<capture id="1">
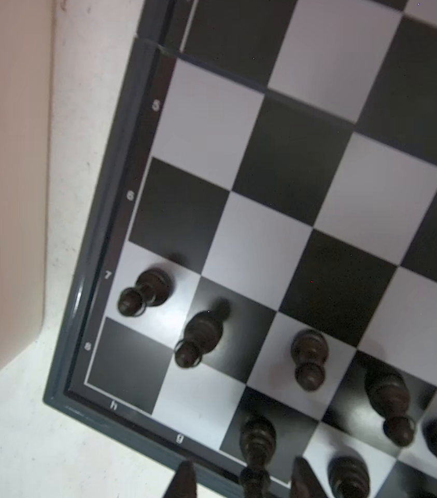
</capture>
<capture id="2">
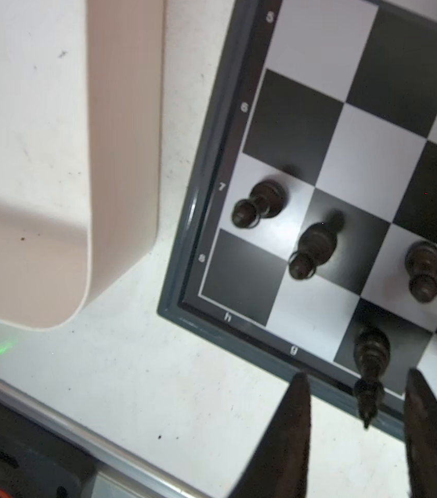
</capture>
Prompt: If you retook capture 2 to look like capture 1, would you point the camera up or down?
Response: up

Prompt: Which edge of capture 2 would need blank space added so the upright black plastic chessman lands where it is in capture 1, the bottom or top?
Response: top

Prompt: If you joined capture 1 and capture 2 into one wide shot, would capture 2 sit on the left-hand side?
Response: yes

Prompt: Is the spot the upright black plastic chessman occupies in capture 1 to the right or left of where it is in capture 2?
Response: left

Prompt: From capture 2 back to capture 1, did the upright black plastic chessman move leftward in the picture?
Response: yes

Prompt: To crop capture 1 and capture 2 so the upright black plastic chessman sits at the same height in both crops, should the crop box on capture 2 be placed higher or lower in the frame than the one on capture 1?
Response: higher

